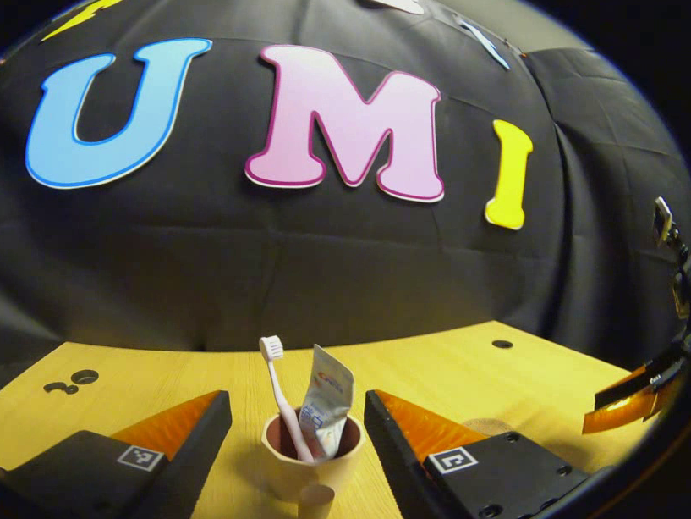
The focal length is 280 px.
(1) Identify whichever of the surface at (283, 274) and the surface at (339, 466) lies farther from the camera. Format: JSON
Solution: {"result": "surface at (283, 274)"}
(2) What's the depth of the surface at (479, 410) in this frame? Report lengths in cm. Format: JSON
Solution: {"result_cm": 30.2}
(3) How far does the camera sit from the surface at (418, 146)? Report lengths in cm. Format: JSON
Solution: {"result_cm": 44.4}
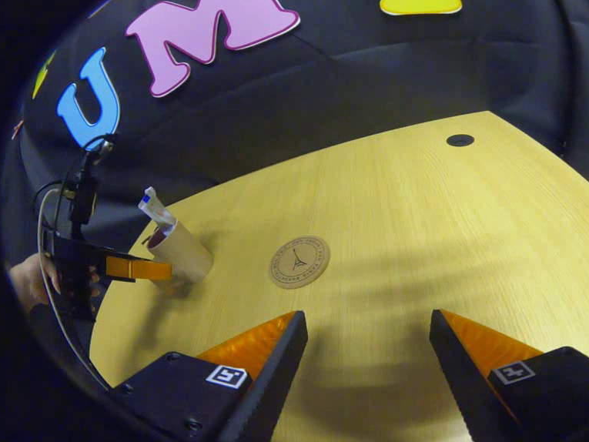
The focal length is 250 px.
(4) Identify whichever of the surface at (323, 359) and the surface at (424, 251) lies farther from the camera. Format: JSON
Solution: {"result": "surface at (424, 251)"}
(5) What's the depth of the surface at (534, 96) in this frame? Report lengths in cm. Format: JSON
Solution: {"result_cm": 28.9}
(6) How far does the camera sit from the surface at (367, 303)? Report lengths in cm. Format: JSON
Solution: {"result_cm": 23.8}
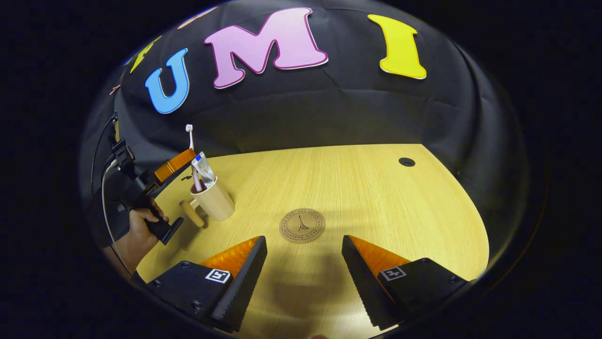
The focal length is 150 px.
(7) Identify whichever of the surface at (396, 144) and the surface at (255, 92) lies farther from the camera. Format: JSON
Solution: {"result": "surface at (396, 144)"}
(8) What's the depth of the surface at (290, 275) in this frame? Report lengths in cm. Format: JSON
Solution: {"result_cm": 19.3}
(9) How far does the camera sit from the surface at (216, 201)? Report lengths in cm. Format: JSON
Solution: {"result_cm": 30.0}
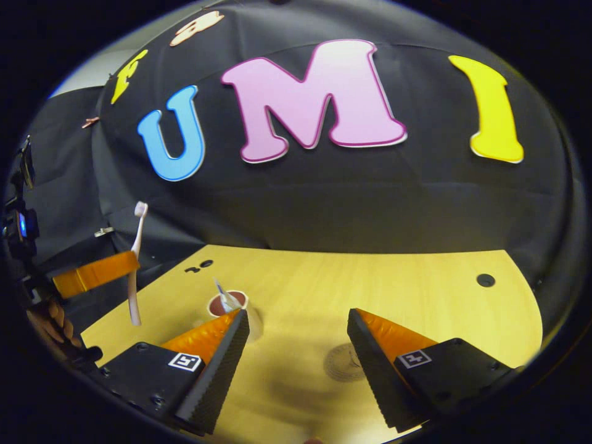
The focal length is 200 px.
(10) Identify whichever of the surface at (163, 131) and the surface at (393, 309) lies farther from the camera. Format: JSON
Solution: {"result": "surface at (163, 131)"}
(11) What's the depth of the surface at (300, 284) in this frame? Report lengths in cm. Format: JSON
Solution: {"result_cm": 47.1}
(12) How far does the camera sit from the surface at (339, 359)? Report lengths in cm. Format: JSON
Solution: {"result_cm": 24.5}
